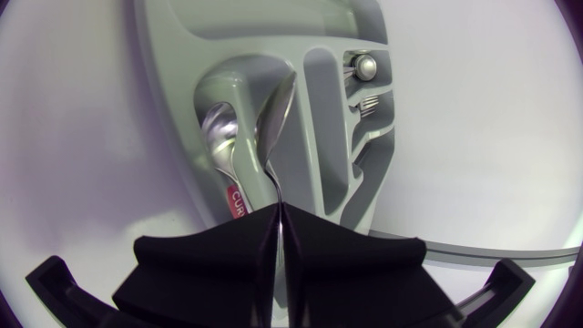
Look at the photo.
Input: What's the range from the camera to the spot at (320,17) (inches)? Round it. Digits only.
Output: 8
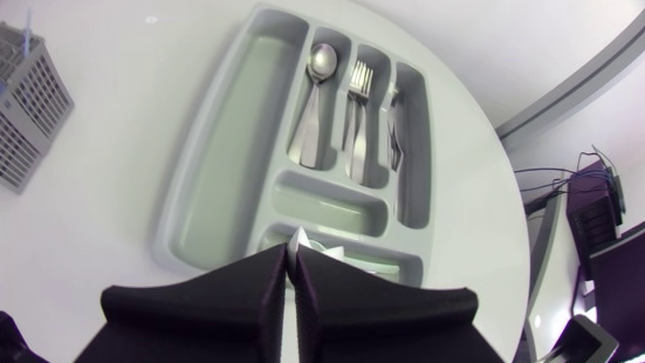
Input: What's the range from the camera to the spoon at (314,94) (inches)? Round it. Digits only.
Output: 14
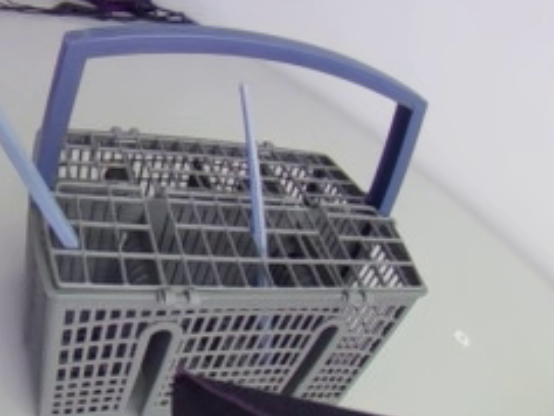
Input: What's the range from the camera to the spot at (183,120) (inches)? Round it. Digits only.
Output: 26
